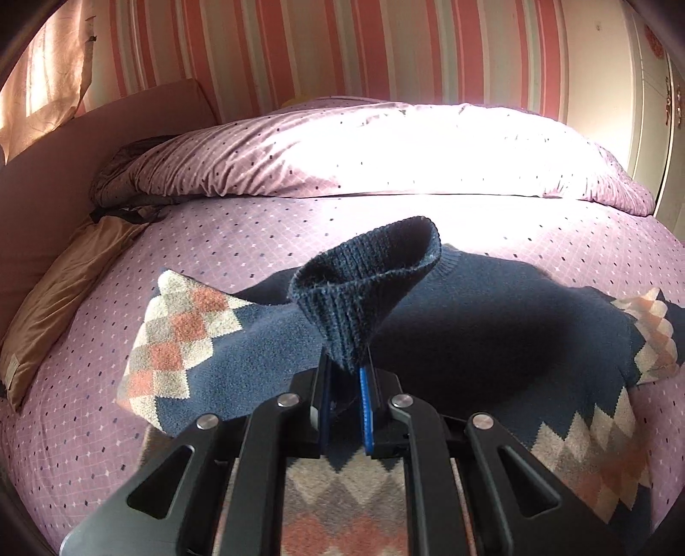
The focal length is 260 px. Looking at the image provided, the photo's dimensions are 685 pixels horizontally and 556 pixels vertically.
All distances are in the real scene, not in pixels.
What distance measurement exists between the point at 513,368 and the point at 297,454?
23.9 cm

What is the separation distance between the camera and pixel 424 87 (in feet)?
3.516

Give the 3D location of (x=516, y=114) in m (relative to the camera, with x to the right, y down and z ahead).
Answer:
(0.556, -0.536, 0.586)

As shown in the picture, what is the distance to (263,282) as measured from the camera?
1.208 feet

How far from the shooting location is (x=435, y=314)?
28.4 centimetres

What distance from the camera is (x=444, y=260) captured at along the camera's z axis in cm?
35.0

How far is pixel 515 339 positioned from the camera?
235 millimetres

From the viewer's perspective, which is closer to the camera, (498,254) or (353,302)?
(353,302)

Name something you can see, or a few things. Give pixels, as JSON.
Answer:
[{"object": "sleeve", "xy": [189, 355]}, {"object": "tan pillow", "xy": [60, 299]}, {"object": "headboard", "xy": [64, 171]}]

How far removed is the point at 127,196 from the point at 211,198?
37.1cm

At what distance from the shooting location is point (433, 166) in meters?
0.493

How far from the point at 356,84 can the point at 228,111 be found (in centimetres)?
81.0

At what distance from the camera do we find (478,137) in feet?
1.718

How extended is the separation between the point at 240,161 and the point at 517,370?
0.657 metres

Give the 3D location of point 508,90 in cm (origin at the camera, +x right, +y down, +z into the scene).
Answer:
(90.8, -104.9, 94.4)

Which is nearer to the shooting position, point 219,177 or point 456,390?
point 456,390

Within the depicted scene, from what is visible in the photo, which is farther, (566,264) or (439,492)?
(566,264)

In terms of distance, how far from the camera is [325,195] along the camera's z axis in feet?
1.864
